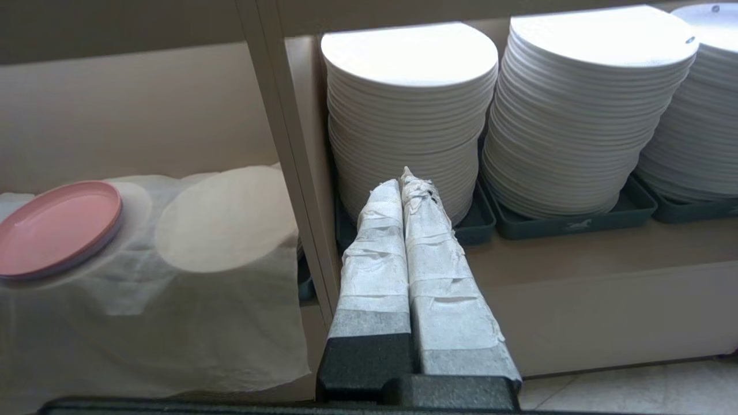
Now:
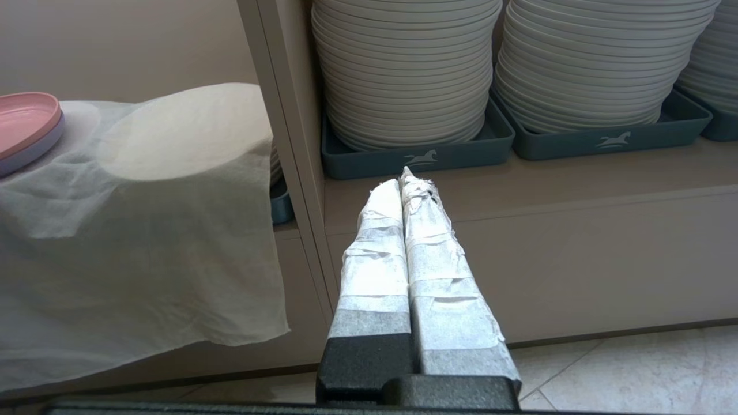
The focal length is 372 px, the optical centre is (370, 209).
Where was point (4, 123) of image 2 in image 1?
[74, 209]
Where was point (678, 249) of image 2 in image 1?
[634, 310]
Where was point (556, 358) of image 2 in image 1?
[536, 391]
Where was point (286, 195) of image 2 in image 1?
[309, 280]
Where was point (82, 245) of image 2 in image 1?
[146, 320]
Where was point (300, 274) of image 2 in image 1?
[319, 335]
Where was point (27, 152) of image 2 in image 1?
[99, 242]
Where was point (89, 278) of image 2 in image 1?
[149, 344]
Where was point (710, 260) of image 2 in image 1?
[662, 316]
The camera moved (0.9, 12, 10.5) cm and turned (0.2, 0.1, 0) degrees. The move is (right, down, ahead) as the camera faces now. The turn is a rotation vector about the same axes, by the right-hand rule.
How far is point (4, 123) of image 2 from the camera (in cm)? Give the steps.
Match in image 1: (74, 209)
Lens distortion: small
Corrected for the turn = (74, 209) rotated by (-0.2, -0.1, 0) degrees = (73, 210)
Shift in y = 210 − 123 = 87 px
Pixels from centre = 210 − 209 = 1 px
Depth = (focal length × move down − pixels from centre × move ahead) / shift = (372 × 12 − 1 × 10.5) / 87 = (4464 − 10.5) / 87 = 4453.5 / 87 = 51.2 cm
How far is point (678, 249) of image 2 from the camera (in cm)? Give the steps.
Match in image 1: (634, 310)
Lens distortion: small
Corrected for the turn = (634, 310) rotated by (-0.2, -0.1, 0) degrees = (633, 311)
Shift in y = 311 − 249 = 62 px
Pixels from centre = 311 − 209 = 102 px
Depth = (focal length × move down − pixels from centre × move ahead) / shift = (372 × 12 − 102 × 10.5) / 62 = (4464 − 1071) / 62 = 3393 / 62 = 54.7 cm
